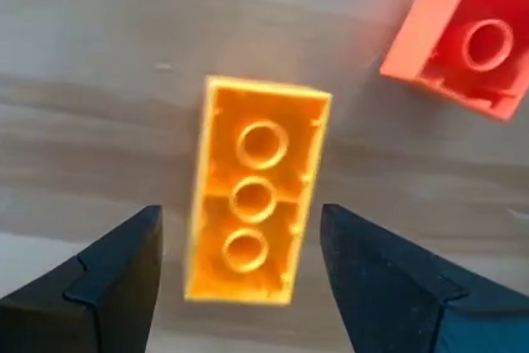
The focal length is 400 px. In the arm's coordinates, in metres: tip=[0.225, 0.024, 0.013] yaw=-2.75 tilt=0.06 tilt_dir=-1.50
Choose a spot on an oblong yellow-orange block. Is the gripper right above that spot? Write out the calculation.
Oblong yellow-orange block: pixel (255, 191)
Where the gripper would land: (245, 211)
Gap right in the picture ≈ 0.003 m
Gap up in the picture ≈ 0.005 m
Picture right, in the arm's axes = (cos(yaw), sin(yaw)) = (cos(-2.75), sin(-2.75)) = (-0.924, -0.382)
Picture up, in the arm's axes = (-sin(yaw), cos(yaw)) = (0.382, -0.924)
Move = gap right × picture right + gap up × picture up = 0.003 × (-0.924, -0.382) + 0.005 × (0.382, -0.924) = (-0.001, -0.006) m
Target = tip + move = (0.225, 0.024) + (-0.001, -0.006) = (0.224, 0.018) m
Length of the move = √((-0.001)² + (-0.006)²) = 0.006 m
Lined up (within 0.02 m)? 0.006 < 0.02, so yes
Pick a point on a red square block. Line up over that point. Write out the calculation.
Red square block: pixel (476, 40)
Where the gripper would land: (245, 211)
Gap right in the picture ≈ 0.064 m
Gap up in the picture ≈ 0.047 m
Picture right, in the arm's axes = (cos(yaw), sin(yaw)) = (cos(-2.75), sin(-2.75)) = (-0.924, -0.382)
Picture up, in the arm's axes = (-sin(yaw), cos(yaw)) = (0.382, -0.924)
Move = gap right × picture right + gap up × picture up = 0.064 × (-0.924, -0.382) + 0.047 × (0.382, -0.924) = (-0.041, -0.068) m
Target = tip + move = (0.225, 0.024) + (-0.041, -0.068) = (0.184, -0.044) m
Length of the move = √((-0.041)² + (-0.068)²) = 0.079 m
Lined up to begin with (within 0.02 m)? 0.079 ≥ 0.02, so no
